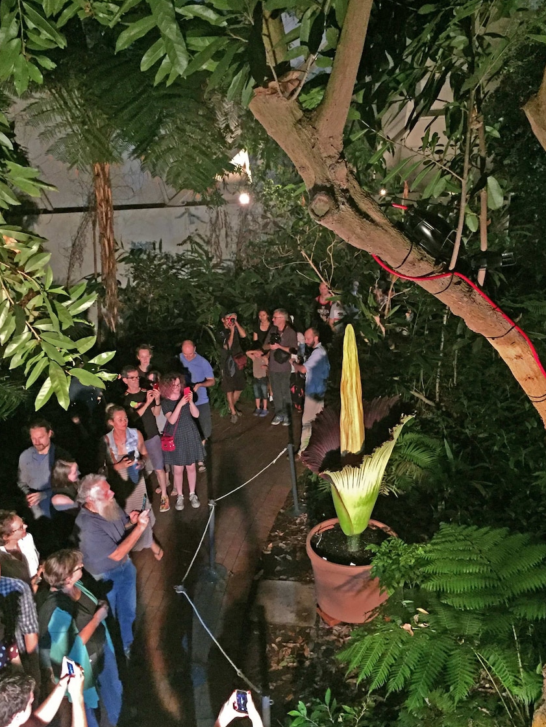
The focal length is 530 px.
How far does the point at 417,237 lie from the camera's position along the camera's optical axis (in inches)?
54.8

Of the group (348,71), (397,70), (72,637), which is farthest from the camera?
(72,637)

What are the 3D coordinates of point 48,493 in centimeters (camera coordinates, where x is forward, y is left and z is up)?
(354, 149, -86)

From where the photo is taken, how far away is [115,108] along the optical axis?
3.31 ft

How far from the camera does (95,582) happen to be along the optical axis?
3.02 metres

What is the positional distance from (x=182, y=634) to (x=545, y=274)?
3.77 metres

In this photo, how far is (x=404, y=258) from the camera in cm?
122

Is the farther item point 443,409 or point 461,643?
point 443,409

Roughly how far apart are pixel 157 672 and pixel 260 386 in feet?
12.9

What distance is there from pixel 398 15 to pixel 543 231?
3576 millimetres

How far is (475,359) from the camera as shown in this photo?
4348 mm

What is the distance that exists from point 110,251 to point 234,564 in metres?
3.00

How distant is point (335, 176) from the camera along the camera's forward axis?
1.02 metres

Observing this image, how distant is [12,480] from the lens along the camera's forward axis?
425cm

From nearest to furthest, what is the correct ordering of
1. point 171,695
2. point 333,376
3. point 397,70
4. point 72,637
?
point 397,70
point 72,637
point 171,695
point 333,376

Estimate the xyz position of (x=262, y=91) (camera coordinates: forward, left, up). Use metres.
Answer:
(0.89, 0.02, 0.46)

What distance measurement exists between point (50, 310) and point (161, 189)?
7.37 m

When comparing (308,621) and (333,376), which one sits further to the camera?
(333,376)

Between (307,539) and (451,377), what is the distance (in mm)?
2200

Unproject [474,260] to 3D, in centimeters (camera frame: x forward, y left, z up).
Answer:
(152, -58, 30)

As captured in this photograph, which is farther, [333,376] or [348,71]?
[333,376]

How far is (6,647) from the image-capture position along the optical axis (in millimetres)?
2219

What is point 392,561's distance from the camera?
2904mm
